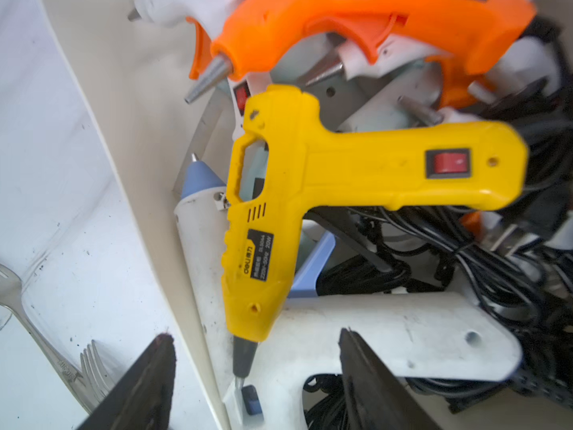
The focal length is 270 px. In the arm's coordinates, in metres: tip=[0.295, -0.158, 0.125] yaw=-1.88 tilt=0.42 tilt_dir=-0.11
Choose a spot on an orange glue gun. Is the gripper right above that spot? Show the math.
Orange glue gun: pixel (351, 13)
Where the gripper would land: (252, 318)
Error right in the picture: about 0.043 m
Error up in the picture: about 0.123 m
Picture right, in the arm's axes = (cos(yaw), sin(yaw)) = (cos(-1.88), sin(-1.88)) = (-0.304, -0.953)
Picture up, in the arm's axes = (-sin(yaw), cos(yaw)) = (0.953, -0.304)
Move = error right * picture right + error up * picture up = 0.043 * (-0.304, -0.953) + 0.123 * (0.953, -0.304) = (0.104, -0.078) m
Target = tip + move = (0.295, -0.158) + (0.104, -0.078) = (0.399, -0.236) m
Distance to move = sqrt(0.104^2 + (-0.078)^2) = 0.130 m
Lined up (within 0.02 m)? 0.130 >= 0.02, so no
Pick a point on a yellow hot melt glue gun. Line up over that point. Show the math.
Yellow hot melt glue gun: pixel (330, 167)
Where the gripper would land: (252, 318)
Error right in the picture: about 0.031 m
Error up in the picture: about 0.059 m
Picture right, in the arm's axes = (cos(yaw), sin(yaw)) = (cos(-1.88), sin(-1.88)) = (-0.304, -0.953)
Picture up, in the arm's axes = (-sin(yaw), cos(yaw)) = (0.953, -0.304)
Move = error right * picture right + error up * picture up = 0.031 * (-0.304, -0.953) + 0.059 * (0.953, -0.304) = (0.047, -0.047) m
Target = tip + move = (0.295, -0.158) + (0.047, -0.047) = (0.342, -0.205) m
Distance to move = sqrt(0.047^2 + (-0.047)^2) = 0.066 m
Lined up before moving (within 0.02 m)? 0.066 >= 0.02, so no
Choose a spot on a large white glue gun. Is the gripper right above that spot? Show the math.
Large white glue gun: pixel (392, 341)
Where the gripper would land: (252, 318)
Error right in the picture: about 0.066 m
Error up in the picture: about -0.019 m
Picture right, in the arm's axes = (cos(yaw), sin(yaw)) = (cos(-1.88), sin(-1.88)) = (-0.304, -0.953)
Picture up, in the arm's axes = (-sin(yaw), cos(yaw)) = (0.953, -0.304)
Move = error right * picture right + error up * picture up = 0.066 * (-0.304, -0.953) + (-0.019) * (0.953, -0.304) = (-0.038, -0.057) m
Target = tip + move = (0.295, -0.158) + (-0.038, -0.057) = (0.257, -0.215) m
Distance to move = sqrt((-0.038)^2 + (-0.057)^2) = 0.069 m
Lined up (within 0.02 m)? 0.069 >= 0.02, so no
